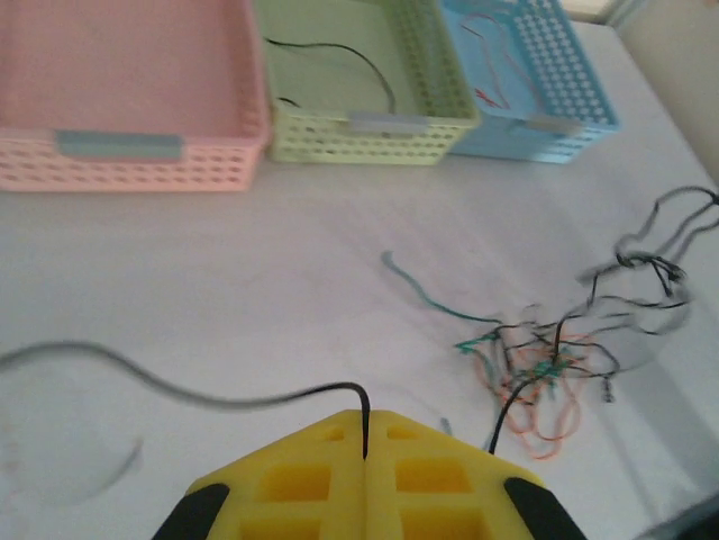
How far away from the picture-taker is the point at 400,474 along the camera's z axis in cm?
7.0

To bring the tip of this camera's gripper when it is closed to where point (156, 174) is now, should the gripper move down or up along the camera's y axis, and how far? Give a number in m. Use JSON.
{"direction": "up", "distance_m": 0.111}

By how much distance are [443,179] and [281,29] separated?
258mm

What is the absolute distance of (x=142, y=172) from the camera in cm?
34.8

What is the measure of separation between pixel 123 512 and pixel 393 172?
38.1 cm

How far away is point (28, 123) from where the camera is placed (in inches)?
14.55

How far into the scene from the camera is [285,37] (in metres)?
0.51

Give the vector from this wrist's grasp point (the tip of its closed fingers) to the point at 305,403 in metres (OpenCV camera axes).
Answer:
(-0.045, 0.071, 0.257)

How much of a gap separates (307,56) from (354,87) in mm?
65

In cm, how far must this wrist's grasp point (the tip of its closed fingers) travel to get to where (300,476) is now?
2.4

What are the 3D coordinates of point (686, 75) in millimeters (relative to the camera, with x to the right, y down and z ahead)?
(544, -322, 728)

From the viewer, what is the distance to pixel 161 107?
0.42 meters

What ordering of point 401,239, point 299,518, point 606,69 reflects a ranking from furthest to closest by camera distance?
point 606,69, point 401,239, point 299,518

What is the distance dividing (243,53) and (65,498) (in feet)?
1.26

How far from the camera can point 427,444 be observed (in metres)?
0.07

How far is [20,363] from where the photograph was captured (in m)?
0.30

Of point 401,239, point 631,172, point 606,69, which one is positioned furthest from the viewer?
point 606,69

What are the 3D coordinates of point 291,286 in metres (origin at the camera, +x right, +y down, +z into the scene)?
(-0.060, 0.015, 0.388)

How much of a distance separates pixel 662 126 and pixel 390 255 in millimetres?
581

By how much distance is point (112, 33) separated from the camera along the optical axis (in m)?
0.43

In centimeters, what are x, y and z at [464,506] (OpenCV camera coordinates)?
(1.4, 3.2, 5.9)

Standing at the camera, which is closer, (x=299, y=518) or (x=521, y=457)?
(x=299, y=518)

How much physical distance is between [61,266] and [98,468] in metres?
0.15

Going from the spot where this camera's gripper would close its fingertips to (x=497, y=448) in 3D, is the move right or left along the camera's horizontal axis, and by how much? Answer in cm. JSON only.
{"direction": "right", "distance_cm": 11.9}

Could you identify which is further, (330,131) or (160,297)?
(330,131)

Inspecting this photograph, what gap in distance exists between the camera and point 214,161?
0.35 metres
